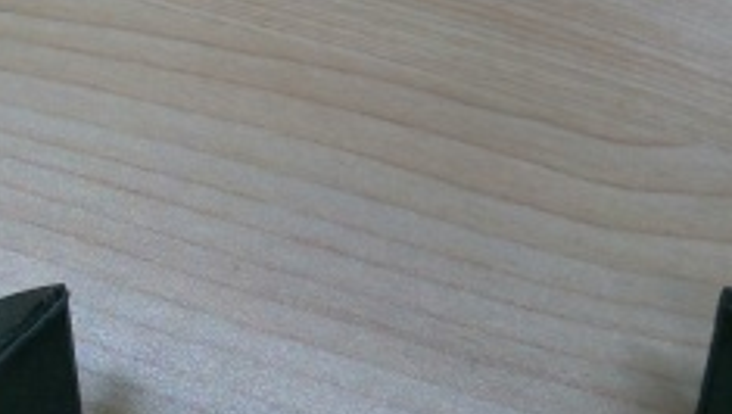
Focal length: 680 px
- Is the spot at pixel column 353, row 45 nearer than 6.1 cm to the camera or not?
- No.
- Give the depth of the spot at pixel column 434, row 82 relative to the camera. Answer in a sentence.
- In this image, the depth of the spot at pixel column 434, row 82 is roughly 13.2 cm.
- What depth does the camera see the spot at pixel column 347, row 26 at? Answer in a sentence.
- In camera coordinates, the spot at pixel column 347, row 26 has a depth of 13.9 cm.
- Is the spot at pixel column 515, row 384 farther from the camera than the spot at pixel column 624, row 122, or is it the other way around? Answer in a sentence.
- Of the spot at pixel column 515, row 384 and the spot at pixel column 624, row 122, the more distant from the viewpoint is the spot at pixel column 624, row 122.
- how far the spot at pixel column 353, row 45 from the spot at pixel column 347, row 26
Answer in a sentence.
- The spot at pixel column 353, row 45 and the spot at pixel column 347, row 26 sit about 0.5 cm from each other.
